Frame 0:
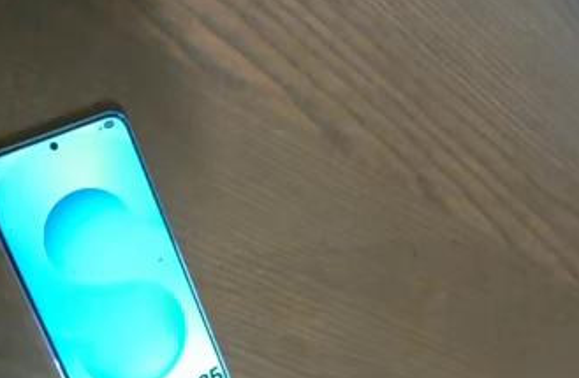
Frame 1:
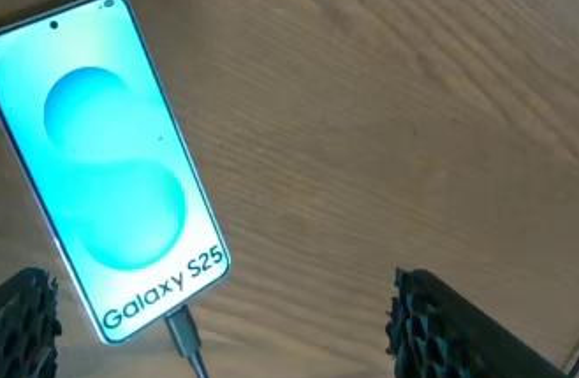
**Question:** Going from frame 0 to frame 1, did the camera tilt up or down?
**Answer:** Down

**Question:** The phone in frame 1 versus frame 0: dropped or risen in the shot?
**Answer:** Risen

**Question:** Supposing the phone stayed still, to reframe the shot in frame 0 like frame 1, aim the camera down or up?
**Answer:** Down

